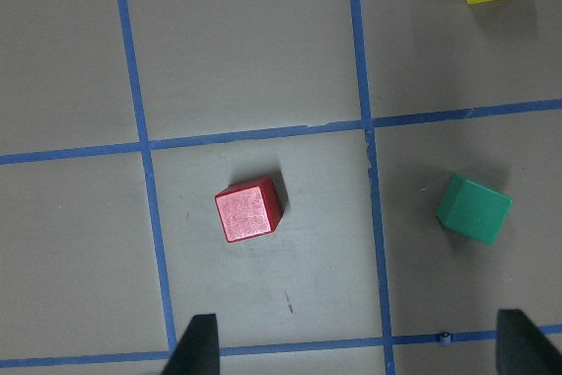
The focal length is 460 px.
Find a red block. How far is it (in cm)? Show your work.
Pixel: (250, 212)
Endpoints: (221, 217), (277, 201)
Size in the image = √((277 − 221)² + (217 − 201)²) = 58 px
Actual size ≈ 6.0 cm
Depth = focal length × actual size / size in the image = 460 × 6.0 / 58 = 47.6 cm
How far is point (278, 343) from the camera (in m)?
0.510
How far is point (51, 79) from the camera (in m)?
0.489
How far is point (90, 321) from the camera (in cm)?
52.1
